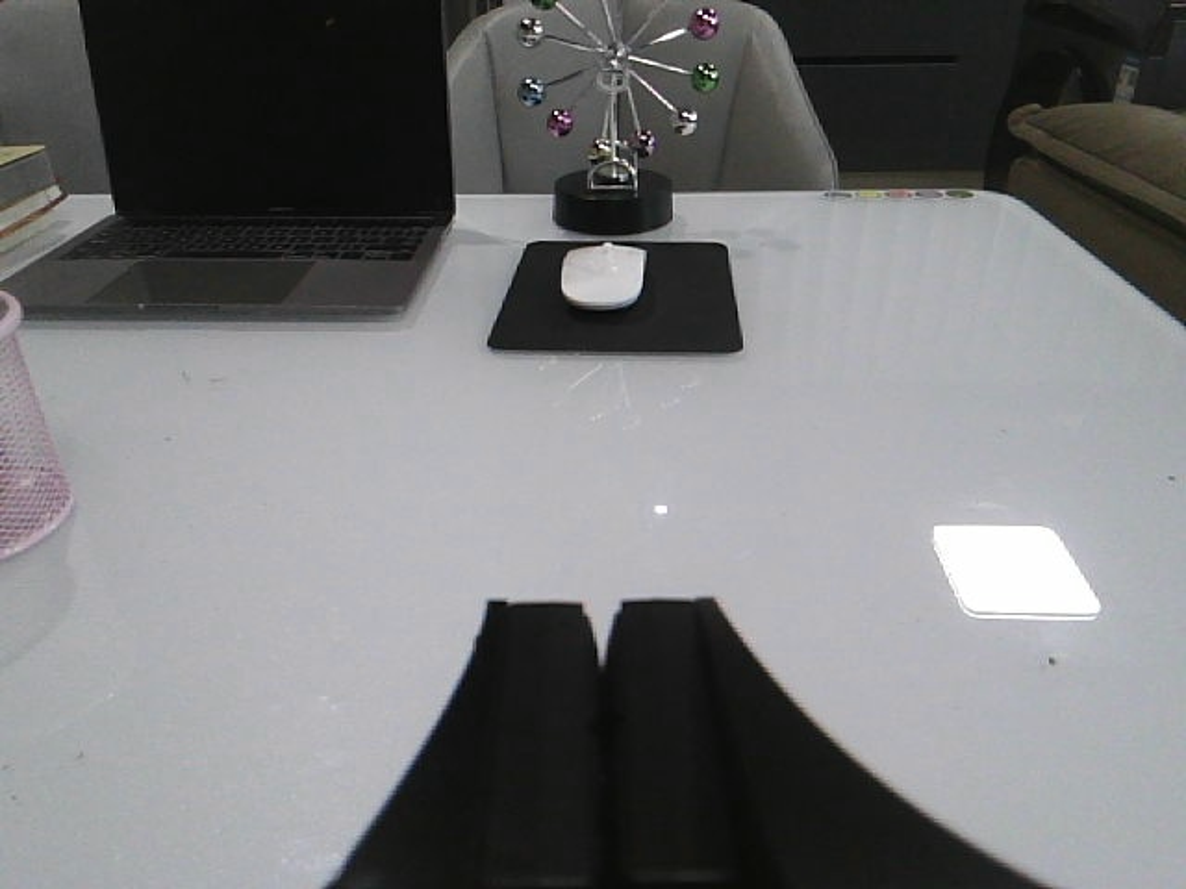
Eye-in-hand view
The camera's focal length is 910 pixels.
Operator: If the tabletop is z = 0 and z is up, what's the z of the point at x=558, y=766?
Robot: 18.0 centimeters
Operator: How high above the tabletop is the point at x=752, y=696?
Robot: 17.9 centimeters
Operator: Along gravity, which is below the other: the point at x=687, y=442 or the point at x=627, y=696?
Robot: the point at x=687, y=442
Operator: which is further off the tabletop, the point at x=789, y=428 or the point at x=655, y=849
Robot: the point at x=655, y=849
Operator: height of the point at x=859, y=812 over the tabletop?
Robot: 18.5 centimeters
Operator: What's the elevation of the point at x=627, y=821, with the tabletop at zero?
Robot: 18.0 centimeters
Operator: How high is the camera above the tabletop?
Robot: 25.0 centimeters
